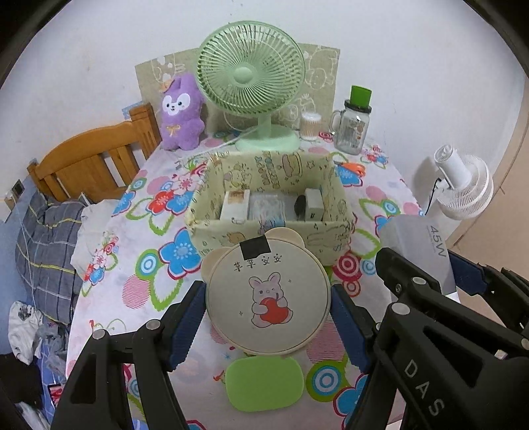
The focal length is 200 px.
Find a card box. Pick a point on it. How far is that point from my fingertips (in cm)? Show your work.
Where the fingertips would meet: pixel (266, 284), depth ~ 13.1 cm
Card box: pixel (235, 205), depth ~ 33.2 cm
Forward = object depth - fingertip depth = 33.2 - 13.1 = 20.1 cm
Right of the fingertips ~ -5.1 cm
Down from the fingertips ~ -7.7 cm
Total distance = sqrt(forward**2 + right**2 + down**2) = sqrt(20.1**2 + (-5.1)**2 + (-7.7)**2) = 22.1 cm
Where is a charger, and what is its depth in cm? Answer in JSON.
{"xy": [420, 245], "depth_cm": 9.7}
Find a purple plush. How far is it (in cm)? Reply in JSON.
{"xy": [180, 112], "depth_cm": 43.6}
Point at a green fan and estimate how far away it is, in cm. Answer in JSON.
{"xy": [251, 83], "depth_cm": 29.5}
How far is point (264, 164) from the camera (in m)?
0.322
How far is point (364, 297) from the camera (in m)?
0.259
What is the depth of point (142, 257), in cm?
30.0
